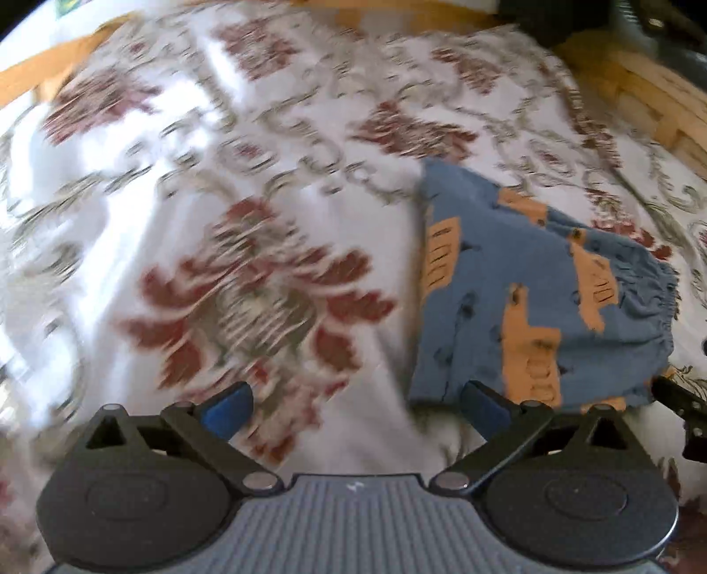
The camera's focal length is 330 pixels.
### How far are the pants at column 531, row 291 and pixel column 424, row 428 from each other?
It's about 0.106m.

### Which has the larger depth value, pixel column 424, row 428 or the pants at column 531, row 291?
The pants at column 531, row 291 is the farther one.

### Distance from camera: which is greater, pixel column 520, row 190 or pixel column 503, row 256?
Pixel column 520, row 190 is deeper.

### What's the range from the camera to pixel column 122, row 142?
I'd say 0.208m.

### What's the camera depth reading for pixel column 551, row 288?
Estimated at 0.185m.

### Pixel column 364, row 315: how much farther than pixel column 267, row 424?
0.044m.

